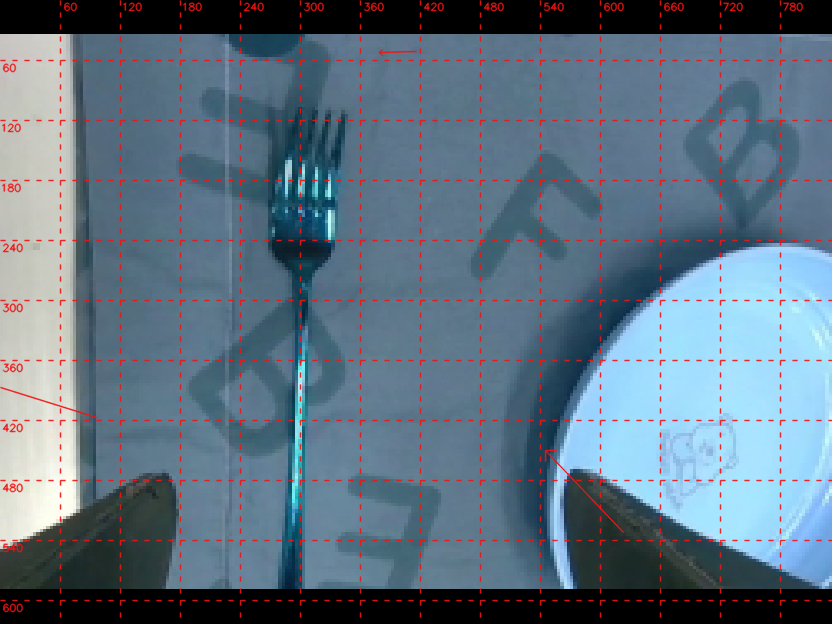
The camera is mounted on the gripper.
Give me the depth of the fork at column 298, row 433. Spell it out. twenty-eight centimetres
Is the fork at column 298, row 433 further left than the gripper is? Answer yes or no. yes
